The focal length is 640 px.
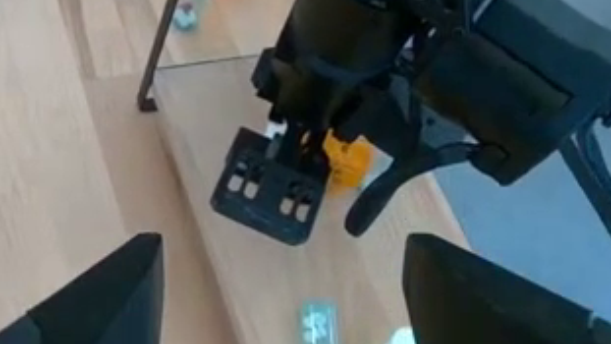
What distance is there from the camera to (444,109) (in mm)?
286

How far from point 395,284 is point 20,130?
0.29 meters

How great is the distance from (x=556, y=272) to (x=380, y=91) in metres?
1.58

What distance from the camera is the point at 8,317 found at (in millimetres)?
388

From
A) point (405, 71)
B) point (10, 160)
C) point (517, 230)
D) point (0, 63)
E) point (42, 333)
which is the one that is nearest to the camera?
point (42, 333)

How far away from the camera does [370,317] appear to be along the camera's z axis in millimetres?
442

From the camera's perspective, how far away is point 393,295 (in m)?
0.46

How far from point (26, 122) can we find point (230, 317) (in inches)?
8.20

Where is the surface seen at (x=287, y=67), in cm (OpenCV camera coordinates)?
(-1.0, -5.4, 33.1)

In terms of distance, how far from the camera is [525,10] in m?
0.26

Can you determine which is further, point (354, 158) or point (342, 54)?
point (354, 158)

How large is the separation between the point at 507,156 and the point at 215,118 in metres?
0.23

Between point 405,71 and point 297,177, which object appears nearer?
point 405,71

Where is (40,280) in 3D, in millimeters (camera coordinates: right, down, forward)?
(-177, 72, 405)

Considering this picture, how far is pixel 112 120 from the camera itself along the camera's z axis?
47.7cm

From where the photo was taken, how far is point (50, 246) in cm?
41.7

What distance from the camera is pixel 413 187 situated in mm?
505
